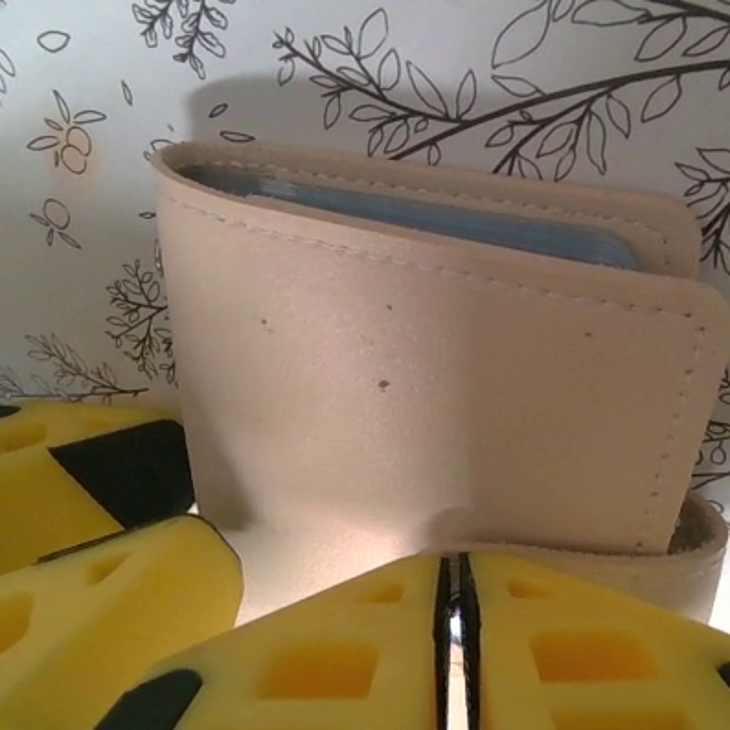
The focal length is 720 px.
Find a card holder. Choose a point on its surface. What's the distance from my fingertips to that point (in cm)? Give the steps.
Where the fingertips would meet: at (455, 585), depth ≈ 9.3 cm
Card holder: at (434, 357), depth ≈ 8.4 cm
Forward = object depth − fingertip depth = 8.4 − 9.3 = -0.9 cm
Right of the fingertips ≈ -0.3 cm
Down from the fingertips ≈ -3.0 cm
Straight-line distance = √(forward² + right² + down²) = √((-0.9)² + (-0.3)² + (-3.0)²) = 3.1 cm
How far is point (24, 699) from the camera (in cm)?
7.8
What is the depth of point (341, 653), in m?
0.070
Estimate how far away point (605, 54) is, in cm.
8.2
